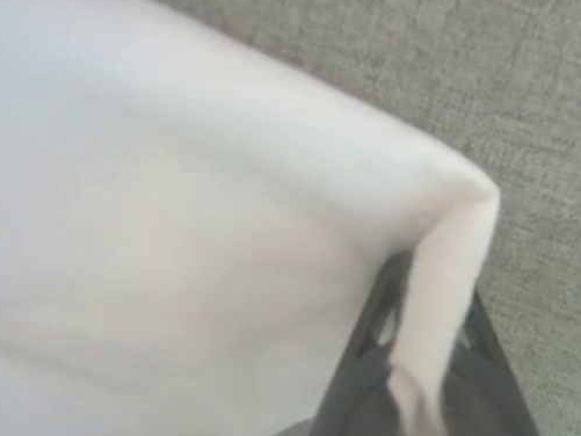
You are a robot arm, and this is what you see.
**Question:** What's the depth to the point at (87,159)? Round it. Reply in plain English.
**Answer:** 0.10 m from the camera.

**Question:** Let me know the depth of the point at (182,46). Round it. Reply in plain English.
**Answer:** I'd say 0.09 m.

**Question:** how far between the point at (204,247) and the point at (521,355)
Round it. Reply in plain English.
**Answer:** Around 0.06 m.

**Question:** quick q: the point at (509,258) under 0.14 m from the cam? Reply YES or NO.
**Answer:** YES.

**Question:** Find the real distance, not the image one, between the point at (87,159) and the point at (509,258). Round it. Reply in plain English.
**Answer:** Around 0.07 m.

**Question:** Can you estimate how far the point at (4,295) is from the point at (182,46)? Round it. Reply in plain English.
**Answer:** Somewhere around 0.05 m.

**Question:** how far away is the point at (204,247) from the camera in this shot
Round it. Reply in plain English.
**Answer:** Somewhere near 0.10 m.

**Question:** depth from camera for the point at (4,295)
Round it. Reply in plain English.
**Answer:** Depth: 0.11 m.

